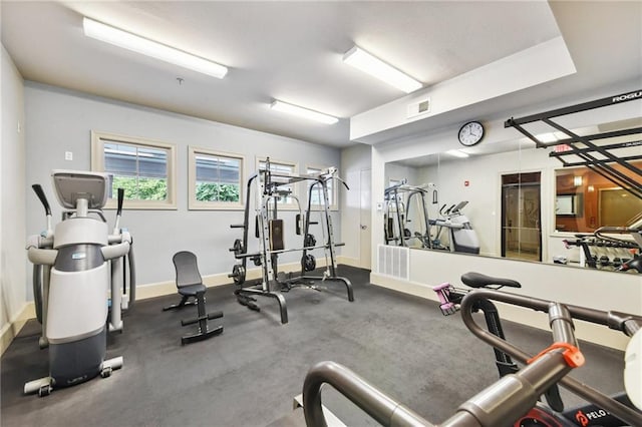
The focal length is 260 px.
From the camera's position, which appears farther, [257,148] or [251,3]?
[257,148]

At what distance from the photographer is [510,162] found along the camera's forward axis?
349cm

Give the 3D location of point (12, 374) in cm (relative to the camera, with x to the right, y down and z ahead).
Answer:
(-261, 136, 219)

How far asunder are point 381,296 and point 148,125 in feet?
15.7

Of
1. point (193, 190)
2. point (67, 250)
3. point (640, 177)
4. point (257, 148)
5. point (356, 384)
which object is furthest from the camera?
point (257, 148)

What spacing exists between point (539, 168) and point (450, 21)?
7.08 ft

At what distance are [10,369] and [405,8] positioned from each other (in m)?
4.62

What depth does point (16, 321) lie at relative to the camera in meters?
2.94

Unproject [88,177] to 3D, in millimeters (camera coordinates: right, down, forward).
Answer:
(-2144, -329, 2387)

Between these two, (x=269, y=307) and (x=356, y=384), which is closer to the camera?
(x=356, y=384)

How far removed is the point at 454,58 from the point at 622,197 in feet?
7.62

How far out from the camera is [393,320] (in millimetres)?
3346

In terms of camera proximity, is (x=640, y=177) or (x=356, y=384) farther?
(x=640, y=177)

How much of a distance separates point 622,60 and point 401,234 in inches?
127

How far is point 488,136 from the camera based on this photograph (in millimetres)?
3633

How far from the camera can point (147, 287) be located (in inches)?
164

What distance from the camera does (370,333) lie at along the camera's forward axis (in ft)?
9.78

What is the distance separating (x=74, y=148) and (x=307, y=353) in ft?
13.8

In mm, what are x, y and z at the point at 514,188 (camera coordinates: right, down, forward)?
(2589, -330, 3467)

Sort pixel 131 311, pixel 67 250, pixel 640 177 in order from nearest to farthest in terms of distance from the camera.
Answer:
pixel 67 250 → pixel 640 177 → pixel 131 311

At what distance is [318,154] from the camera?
259 inches

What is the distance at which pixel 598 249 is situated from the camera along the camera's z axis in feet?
9.56

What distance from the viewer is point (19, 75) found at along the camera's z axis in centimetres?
315
